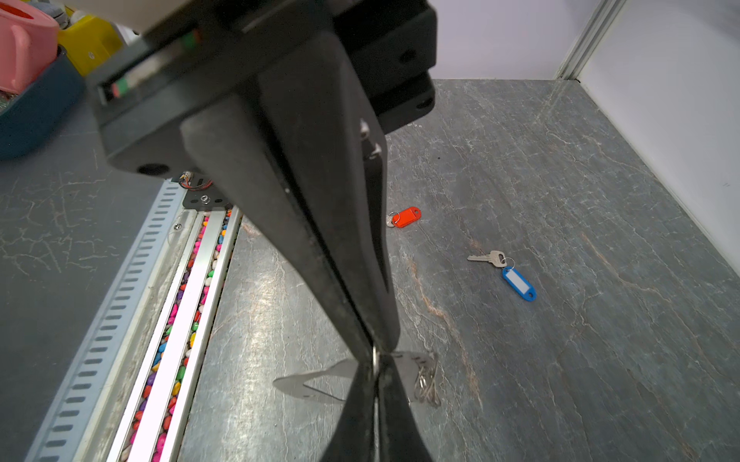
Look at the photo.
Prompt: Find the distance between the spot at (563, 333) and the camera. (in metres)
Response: 0.312m.

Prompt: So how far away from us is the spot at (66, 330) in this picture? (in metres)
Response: 0.297m.

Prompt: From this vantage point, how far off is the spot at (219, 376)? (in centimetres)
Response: 27.8cm.

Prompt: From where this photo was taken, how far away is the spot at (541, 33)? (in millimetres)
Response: 596mm.

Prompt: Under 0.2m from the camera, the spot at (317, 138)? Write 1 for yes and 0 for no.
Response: 1

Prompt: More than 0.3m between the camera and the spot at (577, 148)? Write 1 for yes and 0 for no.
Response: 1

